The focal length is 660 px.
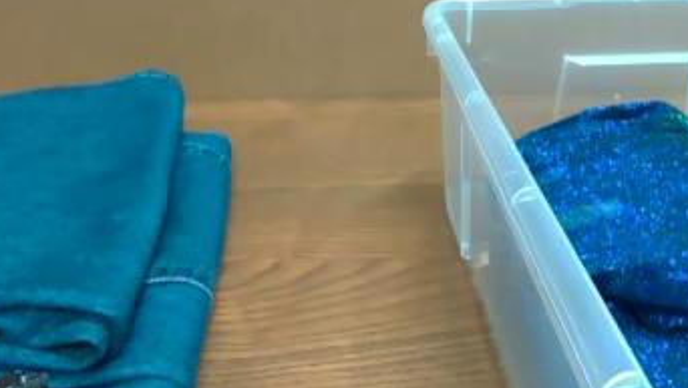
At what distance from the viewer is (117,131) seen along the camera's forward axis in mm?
433

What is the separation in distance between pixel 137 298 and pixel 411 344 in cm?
13.8

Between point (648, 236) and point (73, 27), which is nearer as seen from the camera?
point (648, 236)

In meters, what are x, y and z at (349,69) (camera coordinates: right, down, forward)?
(0.005, -0.115, 0.602)

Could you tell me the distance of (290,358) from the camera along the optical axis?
332mm

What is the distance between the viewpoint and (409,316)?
355mm

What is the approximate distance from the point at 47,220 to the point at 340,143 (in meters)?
0.239

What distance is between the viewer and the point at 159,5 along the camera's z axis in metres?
0.570

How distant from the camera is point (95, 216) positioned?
1.178ft

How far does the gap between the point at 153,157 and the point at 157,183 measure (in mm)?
26

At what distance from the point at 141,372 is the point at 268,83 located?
372 mm

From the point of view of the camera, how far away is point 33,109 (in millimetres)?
457

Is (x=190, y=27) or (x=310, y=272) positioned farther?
(x=190, y=27)

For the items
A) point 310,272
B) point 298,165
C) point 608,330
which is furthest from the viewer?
point 298,165

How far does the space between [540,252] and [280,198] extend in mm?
281

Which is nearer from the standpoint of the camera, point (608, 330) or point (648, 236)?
point (608, 330)

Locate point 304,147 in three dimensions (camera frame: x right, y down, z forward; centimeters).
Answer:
(-3.1, -3.7, 52.9)

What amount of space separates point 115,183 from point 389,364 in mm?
190

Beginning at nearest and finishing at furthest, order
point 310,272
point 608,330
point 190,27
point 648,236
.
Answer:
point 608,330, point 648,236, point 310,272, point 190,27

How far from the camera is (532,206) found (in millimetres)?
222

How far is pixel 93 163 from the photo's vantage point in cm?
40.7

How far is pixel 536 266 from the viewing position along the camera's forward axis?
0.201 metres

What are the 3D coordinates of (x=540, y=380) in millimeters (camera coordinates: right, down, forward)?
(83, 79, 275)
